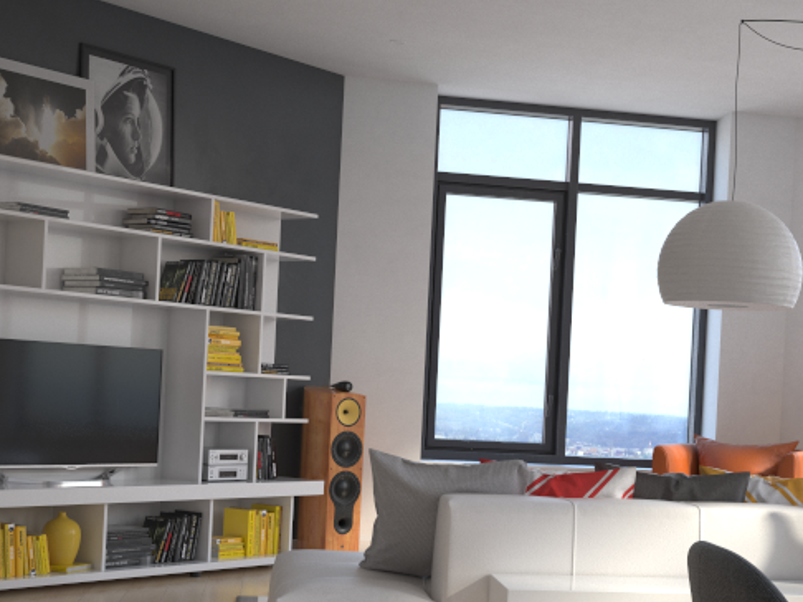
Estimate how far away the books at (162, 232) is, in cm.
781.8
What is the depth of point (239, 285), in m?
8.224
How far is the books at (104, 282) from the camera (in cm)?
755.7
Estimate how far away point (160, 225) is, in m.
7.817
